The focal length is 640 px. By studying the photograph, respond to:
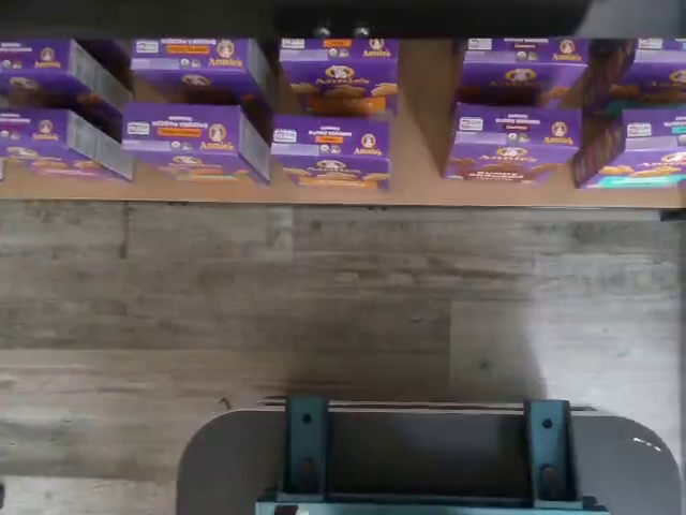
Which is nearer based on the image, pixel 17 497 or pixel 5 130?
pixel 5 130

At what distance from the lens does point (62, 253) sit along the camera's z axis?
3.437 feet

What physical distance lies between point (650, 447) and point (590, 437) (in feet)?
0.19

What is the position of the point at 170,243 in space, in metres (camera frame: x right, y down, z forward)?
(-0.289, -0.042, 1.034)

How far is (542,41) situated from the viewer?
28.25 inches

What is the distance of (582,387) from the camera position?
0.97 m

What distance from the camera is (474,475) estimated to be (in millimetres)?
660

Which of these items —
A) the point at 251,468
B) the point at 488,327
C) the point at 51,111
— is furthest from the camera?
the point at 488,327

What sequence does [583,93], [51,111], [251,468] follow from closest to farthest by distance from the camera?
[251,468], [51,111], [583,93]

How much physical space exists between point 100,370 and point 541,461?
2.339ft

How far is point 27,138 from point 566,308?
0.77 m

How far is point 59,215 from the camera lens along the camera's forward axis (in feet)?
3.44

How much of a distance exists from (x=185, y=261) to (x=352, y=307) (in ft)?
0.90

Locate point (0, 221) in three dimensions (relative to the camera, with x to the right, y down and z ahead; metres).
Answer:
(-0.571, -0.077, 1.058)

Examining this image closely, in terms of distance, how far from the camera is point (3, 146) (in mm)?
791

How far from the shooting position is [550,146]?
0.73 metres

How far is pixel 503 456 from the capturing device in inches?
25.93

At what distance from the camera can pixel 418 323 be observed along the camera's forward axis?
998mm

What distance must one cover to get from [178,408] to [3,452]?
29.1cm

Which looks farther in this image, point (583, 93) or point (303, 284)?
point (303, 284)

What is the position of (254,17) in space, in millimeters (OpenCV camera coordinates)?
(-50, -128, 332)

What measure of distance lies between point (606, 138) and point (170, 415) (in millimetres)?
743

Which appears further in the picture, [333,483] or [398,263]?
[398,263]
